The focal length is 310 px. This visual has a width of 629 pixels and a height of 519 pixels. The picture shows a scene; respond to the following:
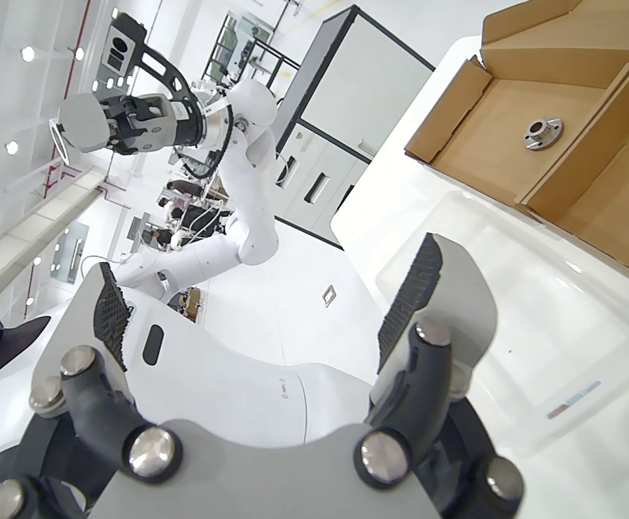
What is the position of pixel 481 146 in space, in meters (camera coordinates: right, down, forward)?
(0.309, -0.211, 0.597)

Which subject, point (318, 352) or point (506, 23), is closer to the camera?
point (506, 23)

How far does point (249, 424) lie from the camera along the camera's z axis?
439 millimetres

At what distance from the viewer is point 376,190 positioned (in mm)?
859

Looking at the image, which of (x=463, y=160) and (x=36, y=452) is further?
(x=463, y=160)

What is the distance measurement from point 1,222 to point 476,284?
21.050 feet

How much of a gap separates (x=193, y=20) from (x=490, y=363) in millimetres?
6378

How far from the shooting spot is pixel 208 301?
17.509ft

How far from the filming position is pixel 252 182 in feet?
1.645

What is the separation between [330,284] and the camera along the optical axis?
8.932 feet

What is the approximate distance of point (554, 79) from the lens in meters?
0.504

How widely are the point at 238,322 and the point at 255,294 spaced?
0.447 metres

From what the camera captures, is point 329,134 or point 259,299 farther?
point 259,299

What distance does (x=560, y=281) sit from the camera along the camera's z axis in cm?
41.1

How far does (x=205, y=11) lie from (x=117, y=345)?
6.485 meters

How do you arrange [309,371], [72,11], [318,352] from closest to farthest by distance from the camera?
[309,371] < [318,352] < [72,11]

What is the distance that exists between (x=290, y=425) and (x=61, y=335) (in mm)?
455

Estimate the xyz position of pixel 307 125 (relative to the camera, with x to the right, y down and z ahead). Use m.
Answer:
(-0.033, -0.432, 0.978)

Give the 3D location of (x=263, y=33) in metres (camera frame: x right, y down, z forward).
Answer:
(-0.893, -3.941, 5.027)

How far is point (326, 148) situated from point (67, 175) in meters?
6.413

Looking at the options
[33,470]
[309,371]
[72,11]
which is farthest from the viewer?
[72,11]

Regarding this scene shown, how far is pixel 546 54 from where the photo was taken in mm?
478

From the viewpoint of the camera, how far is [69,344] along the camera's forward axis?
79mm
